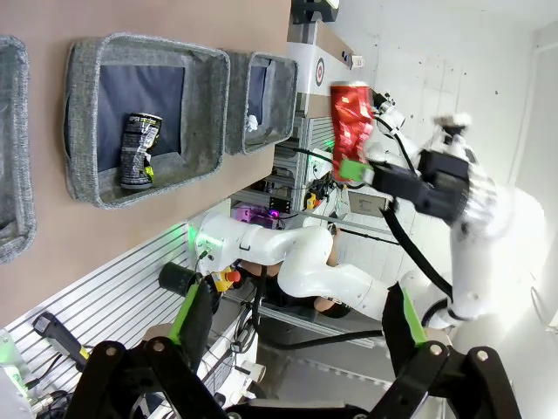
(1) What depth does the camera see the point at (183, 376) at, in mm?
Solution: 82 mm.
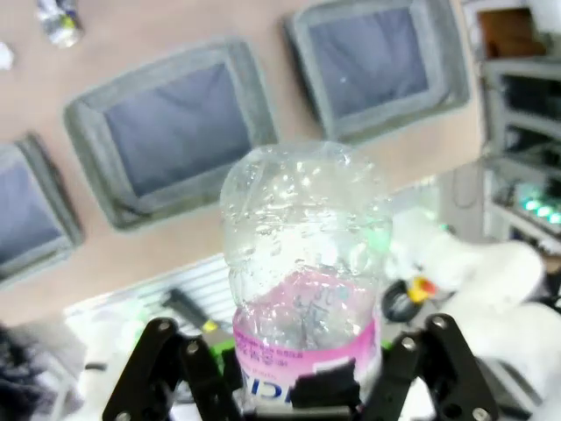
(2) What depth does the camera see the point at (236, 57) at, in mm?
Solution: 434 mm.
